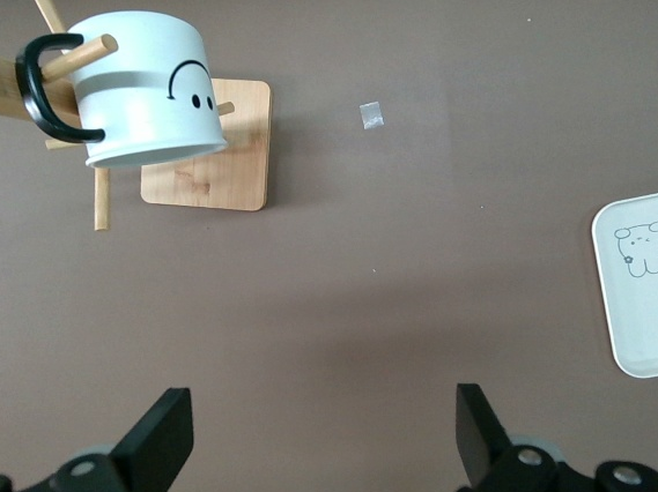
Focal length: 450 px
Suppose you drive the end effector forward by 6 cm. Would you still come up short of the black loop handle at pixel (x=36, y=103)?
Yep.
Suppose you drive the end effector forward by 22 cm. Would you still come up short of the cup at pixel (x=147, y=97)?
Nope.
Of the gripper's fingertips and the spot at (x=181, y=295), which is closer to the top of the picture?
The spot at (x=181, y=295).
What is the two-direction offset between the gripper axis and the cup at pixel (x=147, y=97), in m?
left: 0.110; up: 0.128
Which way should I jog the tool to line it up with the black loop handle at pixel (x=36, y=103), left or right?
left
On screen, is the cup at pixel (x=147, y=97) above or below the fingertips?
Above.
